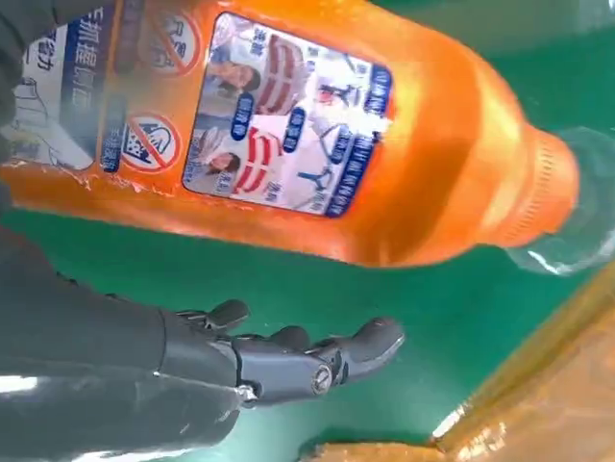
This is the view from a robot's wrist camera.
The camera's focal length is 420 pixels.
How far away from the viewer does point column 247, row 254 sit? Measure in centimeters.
20.3 cm

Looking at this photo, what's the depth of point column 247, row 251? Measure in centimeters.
20.2 cm

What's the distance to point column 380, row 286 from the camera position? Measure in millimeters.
230 mm

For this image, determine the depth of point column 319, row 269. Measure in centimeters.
21.6 cm

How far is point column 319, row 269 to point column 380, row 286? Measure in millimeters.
38 mm

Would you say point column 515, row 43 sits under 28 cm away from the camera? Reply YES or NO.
YES

